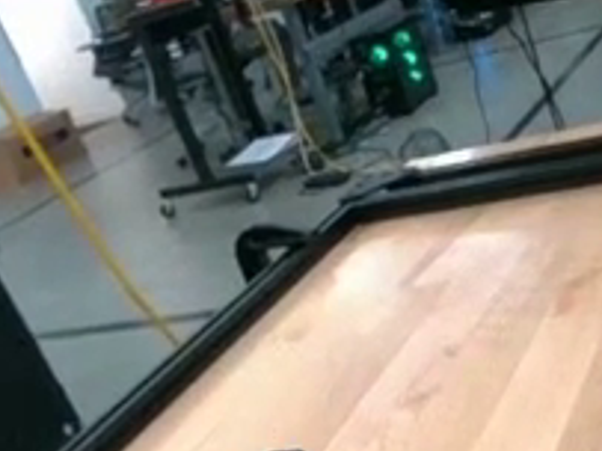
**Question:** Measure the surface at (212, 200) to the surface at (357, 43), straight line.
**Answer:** It's about 1.05 m.

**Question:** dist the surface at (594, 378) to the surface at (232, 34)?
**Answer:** About 4.39 m.

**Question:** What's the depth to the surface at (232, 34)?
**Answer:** The camera is 4.75 m from the surface at (232, 34).

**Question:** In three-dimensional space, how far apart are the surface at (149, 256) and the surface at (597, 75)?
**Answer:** 1.95 m or so.

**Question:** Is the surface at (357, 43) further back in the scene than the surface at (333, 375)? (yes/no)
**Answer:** Yes.

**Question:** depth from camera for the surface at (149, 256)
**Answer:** Its depth is about 4.16 m.

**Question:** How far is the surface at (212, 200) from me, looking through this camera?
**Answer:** I'd estimate 4.67 m.

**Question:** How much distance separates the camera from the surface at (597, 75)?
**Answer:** It's 3.67 m away.

